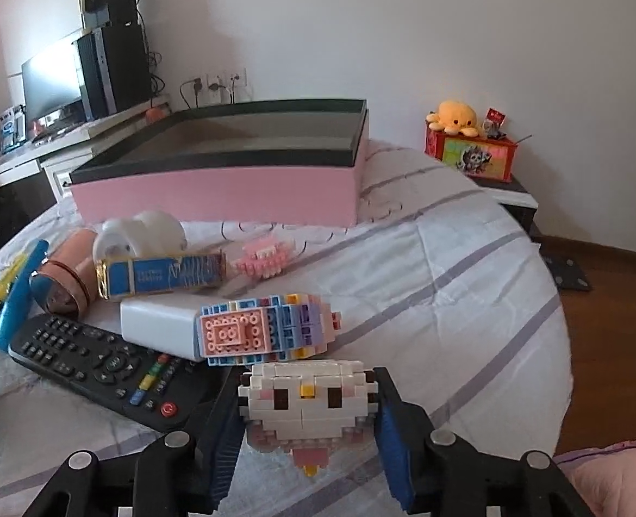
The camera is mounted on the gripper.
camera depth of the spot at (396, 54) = 1105 mm
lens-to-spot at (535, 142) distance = 1194 mm
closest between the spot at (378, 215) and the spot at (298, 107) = The spot at (378, 215)
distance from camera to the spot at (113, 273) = 143 mm
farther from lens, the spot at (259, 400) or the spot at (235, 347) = The spot at (235, 347)
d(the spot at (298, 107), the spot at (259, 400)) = 412 mm
